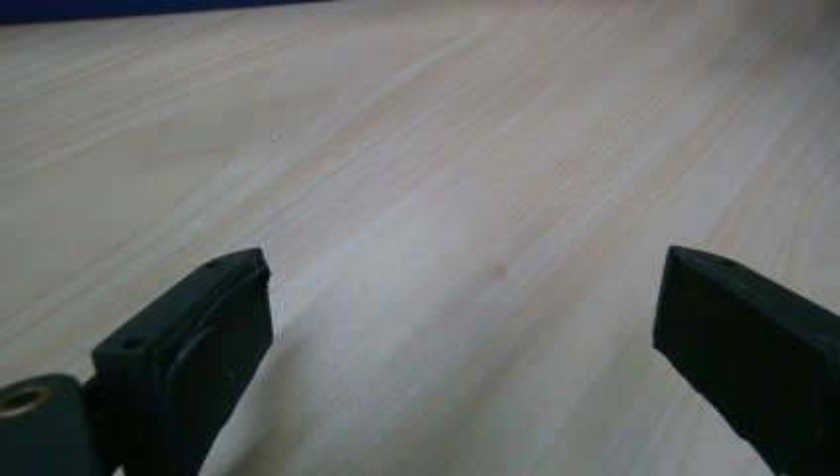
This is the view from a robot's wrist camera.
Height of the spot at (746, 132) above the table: 0.0 centimeters
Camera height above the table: 12.2 centimeters
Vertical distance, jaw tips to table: 1.9 centimeters
